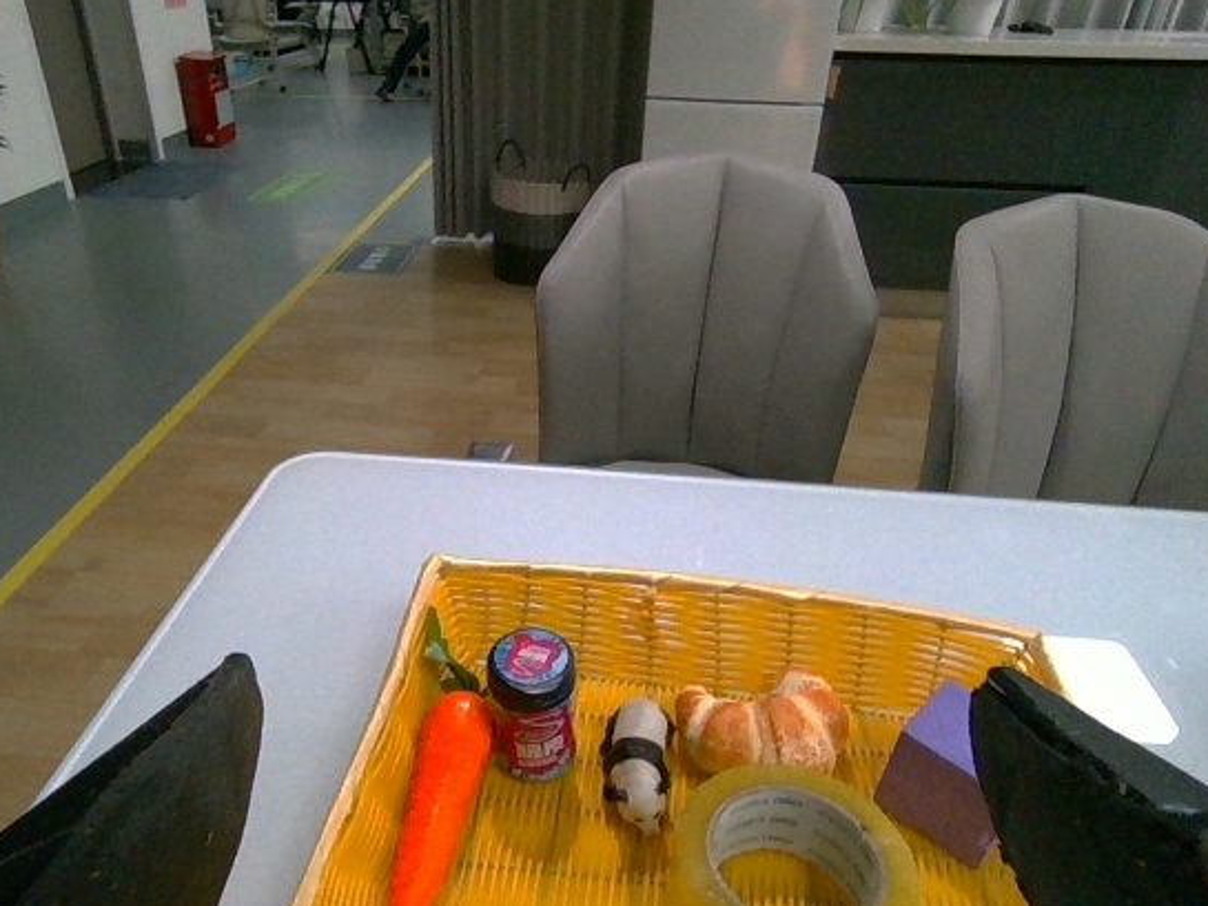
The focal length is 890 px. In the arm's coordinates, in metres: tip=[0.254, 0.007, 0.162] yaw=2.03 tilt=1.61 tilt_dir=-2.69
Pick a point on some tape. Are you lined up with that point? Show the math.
Tape: at (794, 896)
Spot straight below the gripper: below the picture
Gap right in the picture ≈ 0.138 m
Gap up in the picture ≈ 0.221 m
Picture right, in the arm's axes = (cos(yaw), sin(yaw)) = (cos(2.03), sin(2.03)) = (-0.443, 0.896)
Picture up, in the arm's axes = (-sin(yaw), cos(yaw)) = (-0.896, -0.443)
Move = gap right × picture right + gap up × picture up = 0.138 × (-0.443, 0.896) + 0.221 × (-0.896, -0.443) = (-0.259, 0.026) m
Goal = tip + move = (0.254, 0.007) + (-0.259, 0.026) = (-0.005, 0.033) m
Length of the move = √((-0.259)² + 0.026²) = 0.260 m
Lined up (within 0.02 m)? 0.260 ≥ 0.02, so no
